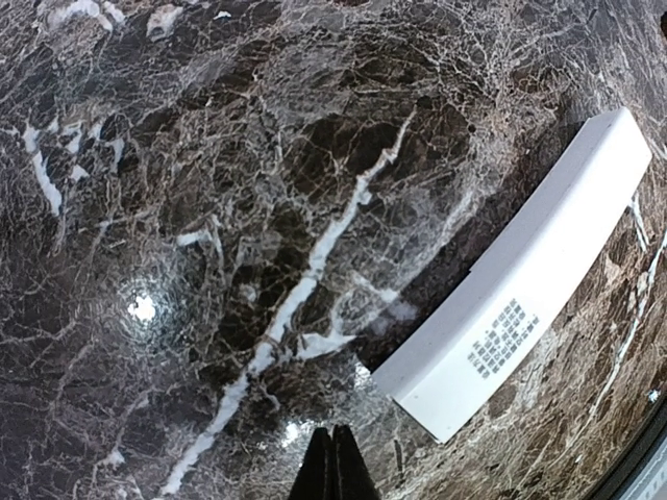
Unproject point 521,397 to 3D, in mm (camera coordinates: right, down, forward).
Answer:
(86, 64, 131)

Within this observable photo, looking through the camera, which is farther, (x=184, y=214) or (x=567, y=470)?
(x=567, y=470)

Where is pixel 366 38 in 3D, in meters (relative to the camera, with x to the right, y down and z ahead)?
(0.015, -0.078, 0.114)

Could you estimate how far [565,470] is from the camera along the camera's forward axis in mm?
141

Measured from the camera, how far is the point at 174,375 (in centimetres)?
11.1

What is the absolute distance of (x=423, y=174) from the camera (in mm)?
119

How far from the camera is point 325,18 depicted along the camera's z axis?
111 millimetres

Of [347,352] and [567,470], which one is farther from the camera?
[567,470]

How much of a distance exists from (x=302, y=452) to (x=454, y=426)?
0.185 feet

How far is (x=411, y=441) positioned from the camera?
124mm

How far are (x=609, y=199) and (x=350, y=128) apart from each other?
0.101 m

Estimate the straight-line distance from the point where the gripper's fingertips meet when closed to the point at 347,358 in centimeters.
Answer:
3.2

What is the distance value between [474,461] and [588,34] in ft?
0.725

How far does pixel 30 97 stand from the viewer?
0.317 feet

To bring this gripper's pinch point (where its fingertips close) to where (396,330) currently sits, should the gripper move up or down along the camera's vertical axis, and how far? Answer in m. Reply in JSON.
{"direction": "up", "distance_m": 0.026}

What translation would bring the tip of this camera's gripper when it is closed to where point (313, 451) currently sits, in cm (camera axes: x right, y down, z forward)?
(-0.5, -0.6, -1.6)

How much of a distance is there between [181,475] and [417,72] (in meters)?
0.177

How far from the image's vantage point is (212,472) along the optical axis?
11.4 centimetres

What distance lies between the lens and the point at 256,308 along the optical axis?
114mm

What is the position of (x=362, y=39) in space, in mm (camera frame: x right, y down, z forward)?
(14, -77, 114)

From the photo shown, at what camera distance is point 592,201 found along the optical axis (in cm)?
10.3

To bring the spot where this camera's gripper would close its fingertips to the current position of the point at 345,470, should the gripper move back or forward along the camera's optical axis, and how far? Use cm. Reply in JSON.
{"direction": "back", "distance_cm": 2.4}

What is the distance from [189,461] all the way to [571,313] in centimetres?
17.2

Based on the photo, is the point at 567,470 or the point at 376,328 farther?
the point at 567,470

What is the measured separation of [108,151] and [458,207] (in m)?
0.124
